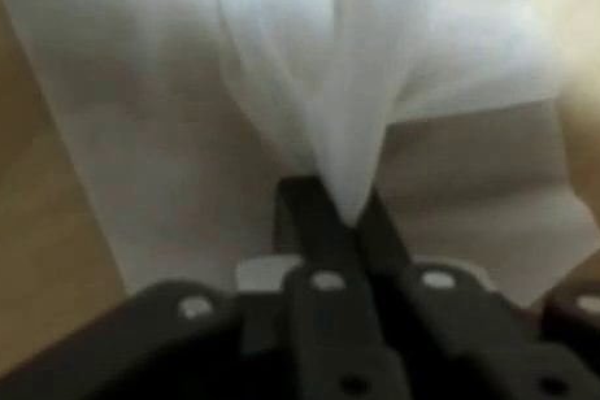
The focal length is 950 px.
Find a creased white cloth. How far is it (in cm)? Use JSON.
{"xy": [269, 40], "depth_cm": 15.6}
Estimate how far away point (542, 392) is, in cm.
9.7
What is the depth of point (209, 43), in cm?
16.7
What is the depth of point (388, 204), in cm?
17.0
